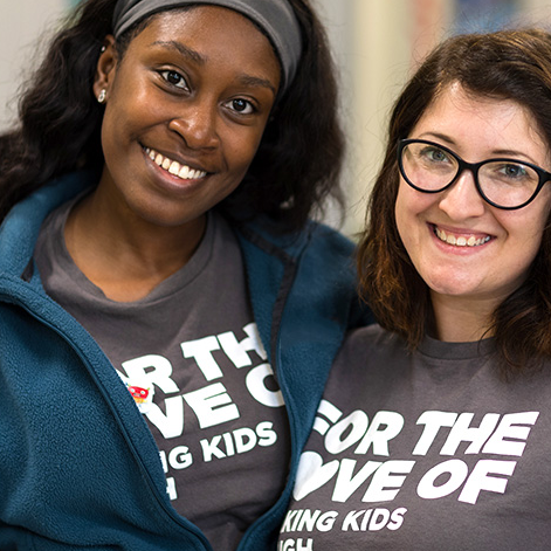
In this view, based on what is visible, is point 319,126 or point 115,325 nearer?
point 115,325

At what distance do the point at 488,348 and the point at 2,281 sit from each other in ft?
2.62

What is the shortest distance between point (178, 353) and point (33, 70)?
2.39ft

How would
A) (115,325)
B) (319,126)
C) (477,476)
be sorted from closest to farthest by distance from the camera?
(477,476) < (115,325) < (319,126)

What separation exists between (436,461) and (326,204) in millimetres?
820

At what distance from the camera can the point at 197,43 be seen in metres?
1.67

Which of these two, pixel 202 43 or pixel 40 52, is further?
pixel 40 52

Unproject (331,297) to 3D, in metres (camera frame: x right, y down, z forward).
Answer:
(0.11, 0.04, 1.91)

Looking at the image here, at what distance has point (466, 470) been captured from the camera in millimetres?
1450

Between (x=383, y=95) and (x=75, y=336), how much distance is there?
290 centimetres

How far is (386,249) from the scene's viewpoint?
5.61 feet

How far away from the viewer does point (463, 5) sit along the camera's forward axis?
175 inches

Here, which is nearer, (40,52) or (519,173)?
(519,173)

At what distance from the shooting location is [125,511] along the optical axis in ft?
5.17

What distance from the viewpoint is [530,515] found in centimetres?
138

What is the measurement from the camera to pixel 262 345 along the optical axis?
180cm

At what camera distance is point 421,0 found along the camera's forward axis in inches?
178

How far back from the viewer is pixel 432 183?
153cm

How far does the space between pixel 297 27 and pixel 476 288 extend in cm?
66

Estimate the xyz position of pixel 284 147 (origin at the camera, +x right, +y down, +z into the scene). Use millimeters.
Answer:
(20, -267, 2008)

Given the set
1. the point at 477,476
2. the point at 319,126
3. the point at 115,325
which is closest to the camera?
the point at 477,476

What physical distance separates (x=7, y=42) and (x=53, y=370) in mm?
1980

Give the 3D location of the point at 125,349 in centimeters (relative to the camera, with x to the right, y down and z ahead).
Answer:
(-26, 13, 169)
